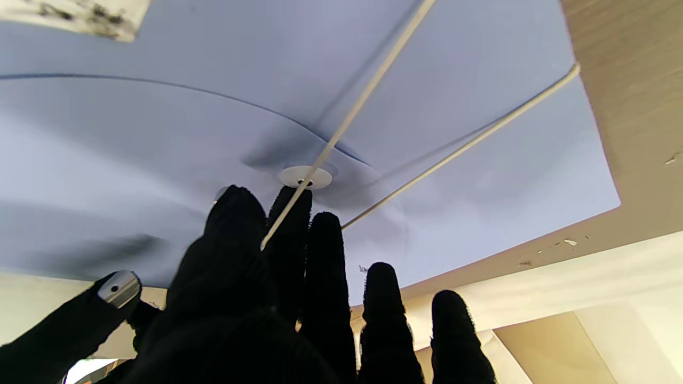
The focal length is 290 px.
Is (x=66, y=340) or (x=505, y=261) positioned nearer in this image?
(x=66, y=340)

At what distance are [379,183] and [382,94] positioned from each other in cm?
4.9

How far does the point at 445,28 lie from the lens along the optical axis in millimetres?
83

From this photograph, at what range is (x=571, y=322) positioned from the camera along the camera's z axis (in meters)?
0.33

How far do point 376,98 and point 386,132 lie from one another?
0.054 ft

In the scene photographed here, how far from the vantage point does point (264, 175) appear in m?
0.13

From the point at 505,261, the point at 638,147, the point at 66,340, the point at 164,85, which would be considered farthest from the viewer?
the point at 505,261

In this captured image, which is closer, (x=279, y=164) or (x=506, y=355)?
(x=279, y=164)

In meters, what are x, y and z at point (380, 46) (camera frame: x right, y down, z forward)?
(0.014, -0.044, 0.084)

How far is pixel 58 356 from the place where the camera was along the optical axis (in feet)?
0.35

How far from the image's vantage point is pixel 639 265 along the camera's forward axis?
31.7 cm

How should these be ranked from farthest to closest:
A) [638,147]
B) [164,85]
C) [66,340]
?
[638,147] > [66,340] > [164,85]

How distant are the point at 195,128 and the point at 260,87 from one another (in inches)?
1.24

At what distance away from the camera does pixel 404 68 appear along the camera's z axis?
90mm

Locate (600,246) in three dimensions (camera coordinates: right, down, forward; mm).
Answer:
(299, 54, 318)

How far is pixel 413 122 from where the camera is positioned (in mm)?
109

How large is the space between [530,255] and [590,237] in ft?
0.19

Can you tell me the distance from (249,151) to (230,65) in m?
0.04

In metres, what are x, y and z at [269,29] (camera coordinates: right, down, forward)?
(-0.016, -0.045, 0.078)

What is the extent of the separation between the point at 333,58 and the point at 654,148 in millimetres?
205

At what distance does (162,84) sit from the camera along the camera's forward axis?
9.0cm

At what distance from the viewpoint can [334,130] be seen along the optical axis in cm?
10.9

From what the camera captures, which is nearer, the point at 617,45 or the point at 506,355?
the point at 617,45
